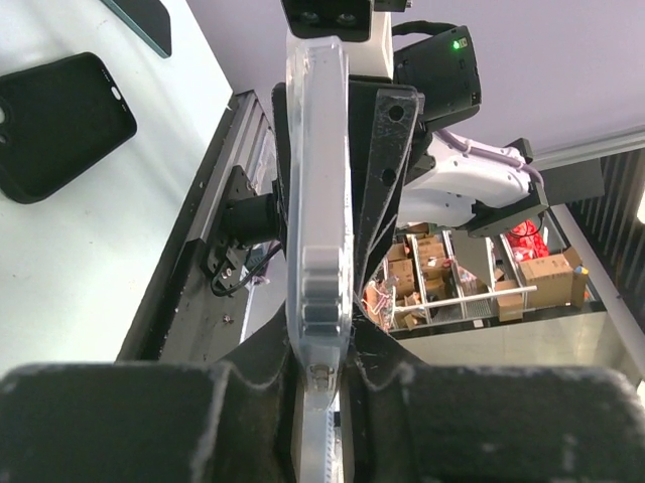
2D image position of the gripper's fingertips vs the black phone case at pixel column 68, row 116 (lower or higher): lower
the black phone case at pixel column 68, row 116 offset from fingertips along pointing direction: 0.192 metres
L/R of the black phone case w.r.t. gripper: left
